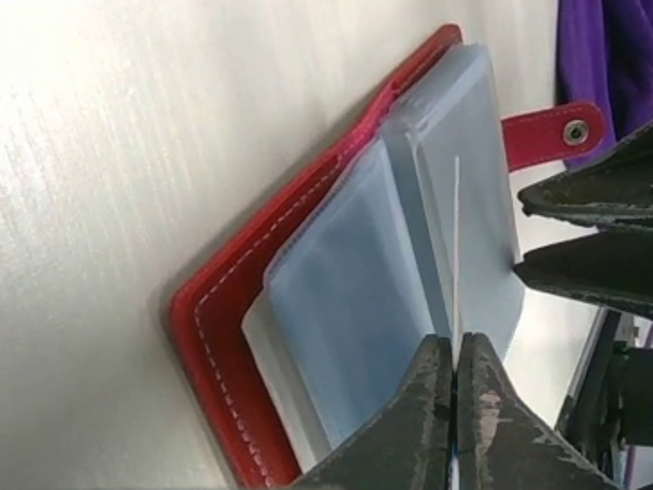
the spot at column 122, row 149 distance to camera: 129 mm.
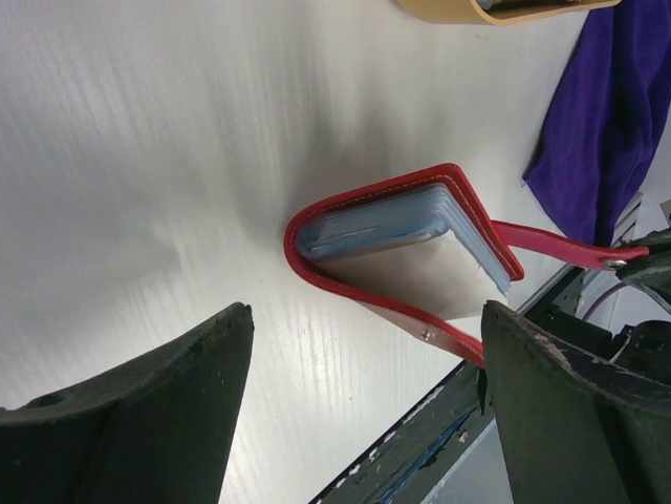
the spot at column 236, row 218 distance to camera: 171 mm.
